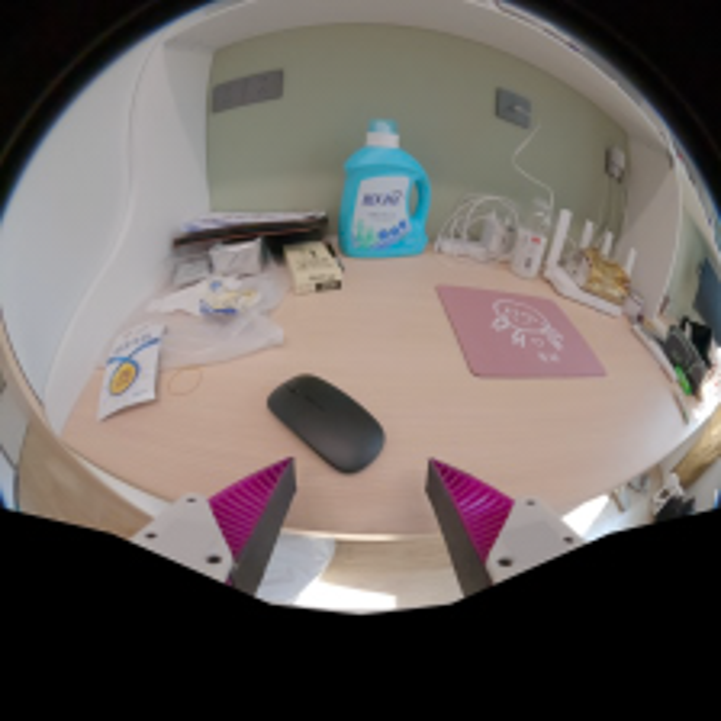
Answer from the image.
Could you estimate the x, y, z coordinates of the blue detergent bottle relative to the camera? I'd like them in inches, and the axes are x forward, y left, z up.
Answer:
[18.3, -1.2, 9.9]
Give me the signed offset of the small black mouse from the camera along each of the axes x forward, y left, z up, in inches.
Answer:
[8.6, 0.7, -2.2]
